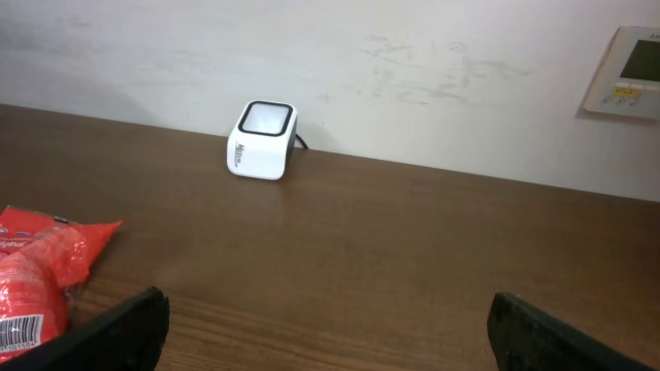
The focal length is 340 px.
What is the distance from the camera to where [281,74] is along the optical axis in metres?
0.587

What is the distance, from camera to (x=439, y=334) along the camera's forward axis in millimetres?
296

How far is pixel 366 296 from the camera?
32.8 centimetres

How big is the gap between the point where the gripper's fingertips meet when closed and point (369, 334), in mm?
221

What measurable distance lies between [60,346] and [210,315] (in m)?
0.250

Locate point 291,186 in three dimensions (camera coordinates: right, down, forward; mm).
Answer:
(-54, 3, 507)

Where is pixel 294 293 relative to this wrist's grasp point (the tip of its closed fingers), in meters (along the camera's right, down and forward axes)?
(-0.031, 0.070, 0.227)

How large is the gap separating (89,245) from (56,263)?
0.033m

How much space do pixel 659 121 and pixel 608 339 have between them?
0.420m

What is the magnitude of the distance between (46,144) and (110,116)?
149 mm

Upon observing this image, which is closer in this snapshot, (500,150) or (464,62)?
(464,62)

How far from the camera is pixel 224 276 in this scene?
33.3 cm

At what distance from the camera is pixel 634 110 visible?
513 mm

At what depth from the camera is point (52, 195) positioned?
0.425 metres

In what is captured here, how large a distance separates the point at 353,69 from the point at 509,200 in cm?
33.4

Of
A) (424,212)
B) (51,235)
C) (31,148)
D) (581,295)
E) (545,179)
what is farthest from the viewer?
(545,179)

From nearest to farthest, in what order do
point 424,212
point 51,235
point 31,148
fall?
point 51,235
point 424,212
point 31,148

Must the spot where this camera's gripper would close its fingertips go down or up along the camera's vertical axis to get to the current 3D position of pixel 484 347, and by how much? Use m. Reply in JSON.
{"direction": "down", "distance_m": 0.108}

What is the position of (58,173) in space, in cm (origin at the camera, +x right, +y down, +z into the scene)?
(-38.3, -1.5, 47.2)

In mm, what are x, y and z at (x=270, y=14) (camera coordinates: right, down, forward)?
(-92, -277, 544)

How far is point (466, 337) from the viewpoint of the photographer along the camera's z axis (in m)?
0.296

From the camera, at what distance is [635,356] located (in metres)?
0.297

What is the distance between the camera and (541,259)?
1.336 feet

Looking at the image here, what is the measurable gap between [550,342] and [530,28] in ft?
1.851

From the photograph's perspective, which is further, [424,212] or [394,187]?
[394,187]

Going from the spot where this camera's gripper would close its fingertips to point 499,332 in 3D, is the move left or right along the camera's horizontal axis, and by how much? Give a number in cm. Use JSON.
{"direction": "right", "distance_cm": 4.7}

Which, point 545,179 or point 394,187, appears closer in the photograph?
point 394,187
